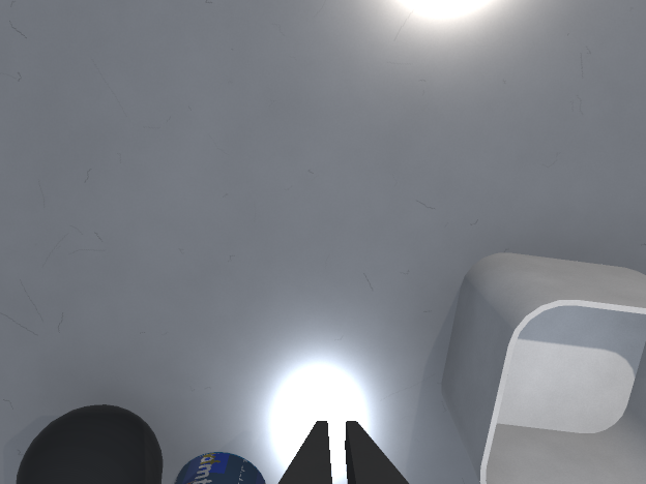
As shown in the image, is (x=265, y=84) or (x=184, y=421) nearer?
(x=265, y=84)

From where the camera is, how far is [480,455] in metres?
0.216

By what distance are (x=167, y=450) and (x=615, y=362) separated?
250mm

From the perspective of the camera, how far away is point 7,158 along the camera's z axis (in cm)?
25.8

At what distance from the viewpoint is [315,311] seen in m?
0.276

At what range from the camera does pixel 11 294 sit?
27.4cm

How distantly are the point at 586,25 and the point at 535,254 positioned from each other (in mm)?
111

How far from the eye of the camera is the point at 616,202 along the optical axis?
0.862ft

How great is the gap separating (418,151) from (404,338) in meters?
0.099

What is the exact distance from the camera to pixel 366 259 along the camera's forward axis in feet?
0.884

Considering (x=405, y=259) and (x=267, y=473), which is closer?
(x=405, y=259)

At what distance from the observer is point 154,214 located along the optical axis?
26.4 centimetres

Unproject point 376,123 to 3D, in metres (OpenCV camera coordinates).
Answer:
(0.026, -0.058, 0.254)

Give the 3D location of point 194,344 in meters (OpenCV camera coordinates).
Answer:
(-0.069, 0.055, 0.280)

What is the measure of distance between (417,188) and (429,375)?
10.2 cm

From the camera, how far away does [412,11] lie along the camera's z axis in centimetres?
24.3
